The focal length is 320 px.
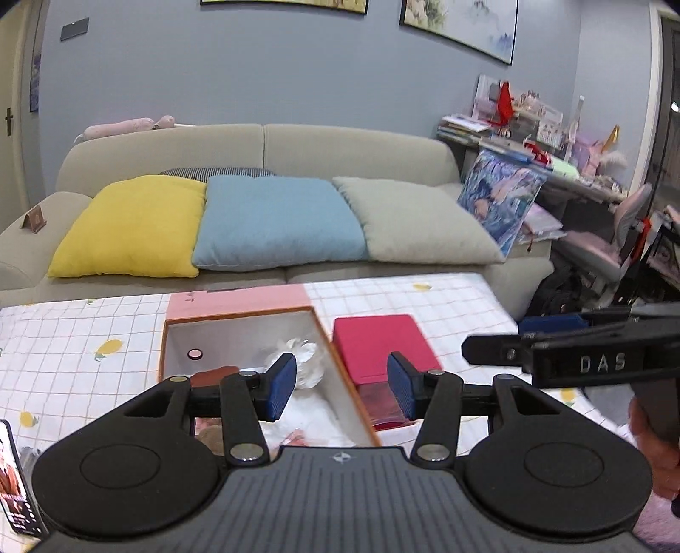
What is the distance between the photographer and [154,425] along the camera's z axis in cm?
6.3

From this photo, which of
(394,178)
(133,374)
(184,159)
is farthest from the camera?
(394,178)

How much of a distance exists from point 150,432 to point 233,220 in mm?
713

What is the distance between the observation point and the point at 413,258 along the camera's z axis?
2.614ft

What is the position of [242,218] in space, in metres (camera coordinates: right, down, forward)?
(-0.238, -0.161, 0.727)

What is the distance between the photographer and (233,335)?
0.43 meters

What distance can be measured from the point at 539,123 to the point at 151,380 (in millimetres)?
2139

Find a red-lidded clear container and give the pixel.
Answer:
[378, 344]

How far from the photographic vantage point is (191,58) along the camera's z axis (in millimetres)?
1051

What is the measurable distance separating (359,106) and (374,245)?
102.3cm

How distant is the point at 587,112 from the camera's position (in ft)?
4.95

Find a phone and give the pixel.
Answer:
(15,472)

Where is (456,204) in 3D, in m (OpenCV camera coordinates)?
(0.390, -0.274, 1.012)

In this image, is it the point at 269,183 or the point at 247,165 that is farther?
the point at 247,165

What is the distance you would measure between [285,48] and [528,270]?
1.42 meters

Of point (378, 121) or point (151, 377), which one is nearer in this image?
point (151, 377)

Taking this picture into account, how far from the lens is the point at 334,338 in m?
0.42

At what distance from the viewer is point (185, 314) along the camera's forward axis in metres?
0.56

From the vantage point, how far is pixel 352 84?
1337mm

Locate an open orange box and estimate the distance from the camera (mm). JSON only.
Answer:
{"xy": [170, 336], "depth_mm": 391}
